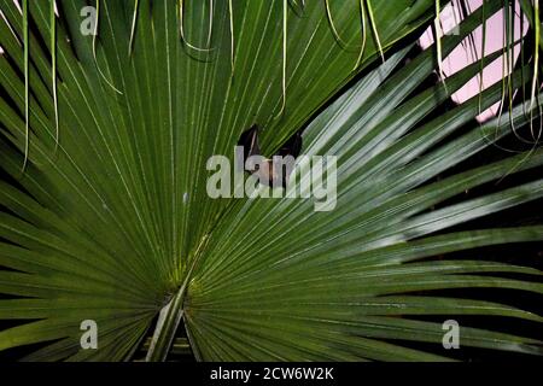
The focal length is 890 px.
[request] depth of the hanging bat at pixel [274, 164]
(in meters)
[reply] 1.307 m.
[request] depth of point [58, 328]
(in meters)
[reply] 1.259 m.
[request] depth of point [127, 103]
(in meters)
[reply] 1.271 m.
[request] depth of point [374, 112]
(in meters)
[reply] 1.344 m.
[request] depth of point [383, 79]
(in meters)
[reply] 1.344 m.
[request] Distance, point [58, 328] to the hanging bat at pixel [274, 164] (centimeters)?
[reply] 38.8 cm.
